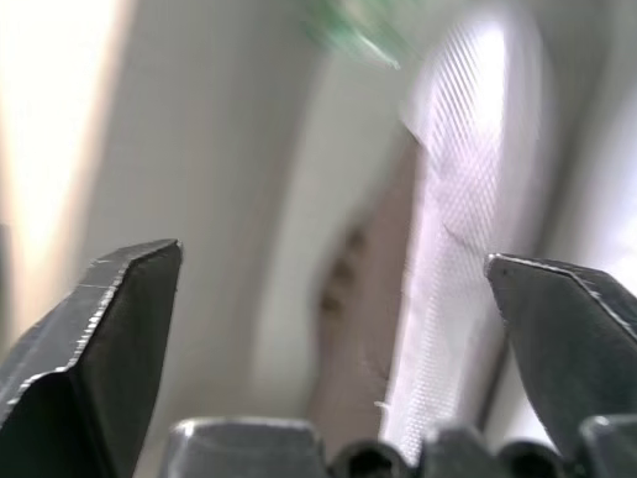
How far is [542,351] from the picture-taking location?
0.088m

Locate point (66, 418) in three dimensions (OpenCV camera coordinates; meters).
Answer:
(-0.031, 0.022, 0.059)

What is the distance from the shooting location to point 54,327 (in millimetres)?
63

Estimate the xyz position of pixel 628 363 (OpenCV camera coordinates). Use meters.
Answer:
(0.042, 0.017, 0.067)

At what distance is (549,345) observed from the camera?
0.085 metres

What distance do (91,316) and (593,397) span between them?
73 mm

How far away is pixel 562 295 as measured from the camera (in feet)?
0.268

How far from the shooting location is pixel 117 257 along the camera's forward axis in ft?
0.266

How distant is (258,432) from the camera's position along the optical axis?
0.053 meters

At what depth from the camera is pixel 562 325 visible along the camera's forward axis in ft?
0.267

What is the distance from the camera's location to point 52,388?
0.056 meters

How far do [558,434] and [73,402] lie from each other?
0.074 meters

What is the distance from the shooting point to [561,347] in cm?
8.2

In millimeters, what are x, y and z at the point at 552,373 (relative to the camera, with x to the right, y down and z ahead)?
(40, 23, 84)
